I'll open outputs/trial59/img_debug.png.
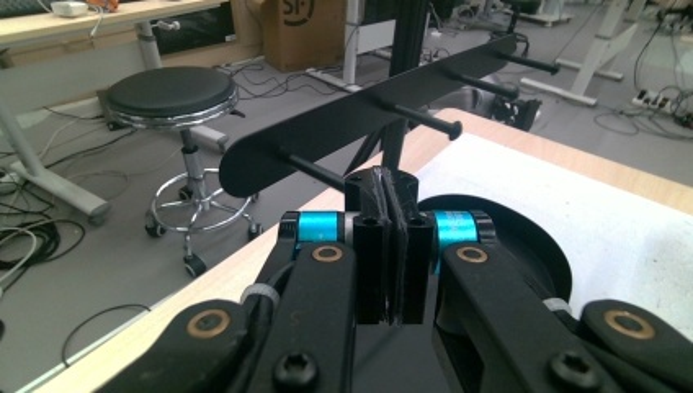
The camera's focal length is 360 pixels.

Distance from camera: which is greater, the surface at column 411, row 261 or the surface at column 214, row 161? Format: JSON {"value": "surface at column 214, row 161"}
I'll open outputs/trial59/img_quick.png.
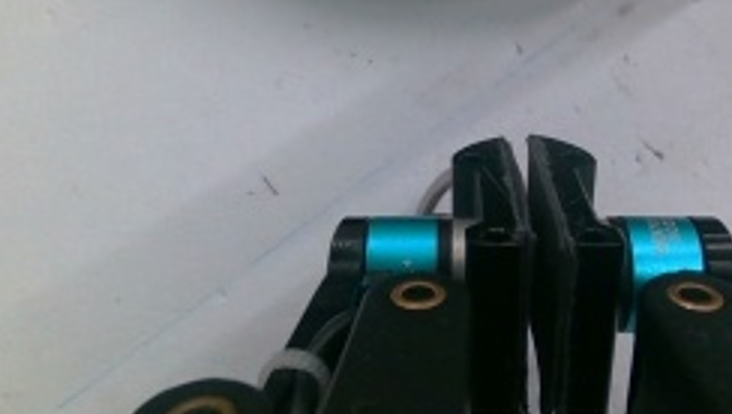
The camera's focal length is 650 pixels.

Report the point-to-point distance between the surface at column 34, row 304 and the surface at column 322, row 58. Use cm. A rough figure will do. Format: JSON {"value_cm": 8}
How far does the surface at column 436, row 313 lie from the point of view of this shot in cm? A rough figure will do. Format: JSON {"value_cm": 7}
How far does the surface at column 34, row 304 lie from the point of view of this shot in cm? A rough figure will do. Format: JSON {"value_cm": 13}
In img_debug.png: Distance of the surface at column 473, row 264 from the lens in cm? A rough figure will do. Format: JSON {"value_cm": 7}
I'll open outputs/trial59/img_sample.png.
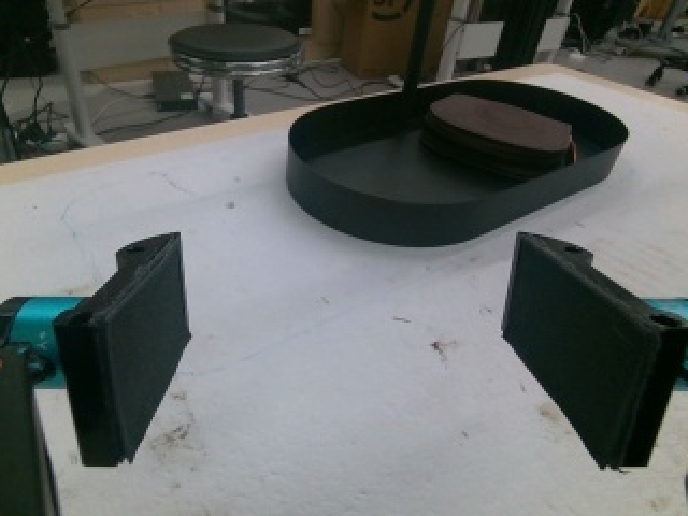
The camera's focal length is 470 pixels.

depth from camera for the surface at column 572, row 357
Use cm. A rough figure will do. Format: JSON {"value_cm": 9}
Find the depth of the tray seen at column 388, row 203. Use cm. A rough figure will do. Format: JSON {"value_cm": 26}
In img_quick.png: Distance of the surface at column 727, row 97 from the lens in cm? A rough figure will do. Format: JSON {"value_cm": 14}
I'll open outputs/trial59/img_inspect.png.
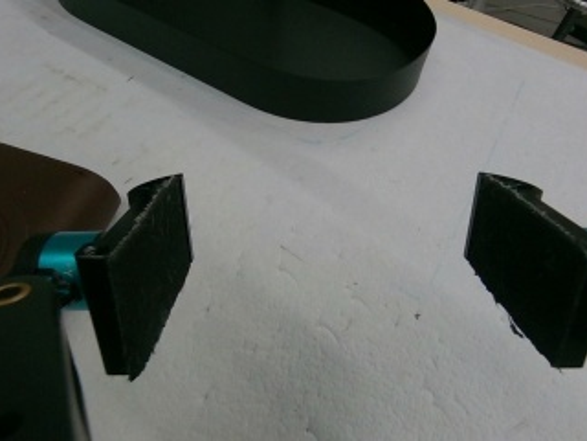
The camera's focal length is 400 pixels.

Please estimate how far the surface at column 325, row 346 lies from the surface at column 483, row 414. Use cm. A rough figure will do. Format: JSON {"value_cm": 6}
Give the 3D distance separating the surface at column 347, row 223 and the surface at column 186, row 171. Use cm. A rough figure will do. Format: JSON {"value_cm": 8}
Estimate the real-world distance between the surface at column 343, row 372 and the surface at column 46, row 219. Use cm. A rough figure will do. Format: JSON {"value_cm": 12}
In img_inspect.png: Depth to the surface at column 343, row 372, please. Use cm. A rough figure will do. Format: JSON {"value_cm": 15}
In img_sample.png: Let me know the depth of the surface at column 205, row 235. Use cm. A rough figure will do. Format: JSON {"value_cm": 26}
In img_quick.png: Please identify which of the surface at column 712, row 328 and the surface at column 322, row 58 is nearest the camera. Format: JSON {"value": "surface at column 712, row 328"}
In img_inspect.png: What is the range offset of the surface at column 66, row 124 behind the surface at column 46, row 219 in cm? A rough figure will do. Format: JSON {"value_cm": 7}
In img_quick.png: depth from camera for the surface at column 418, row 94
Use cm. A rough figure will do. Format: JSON {"value_cm": 15}
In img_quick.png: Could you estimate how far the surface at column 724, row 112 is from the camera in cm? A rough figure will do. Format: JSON {"value_cm": 14}
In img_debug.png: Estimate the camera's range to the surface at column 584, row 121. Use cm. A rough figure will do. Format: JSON {"value_cm": 214}
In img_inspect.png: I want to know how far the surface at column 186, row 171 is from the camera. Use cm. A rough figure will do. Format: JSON {"value_cm": 20}
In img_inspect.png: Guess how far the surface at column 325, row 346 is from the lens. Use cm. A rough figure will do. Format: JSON {"value_cm": 15}
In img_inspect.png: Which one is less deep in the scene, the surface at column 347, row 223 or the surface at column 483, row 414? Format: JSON {"value": "surface at column 483, row 414"}
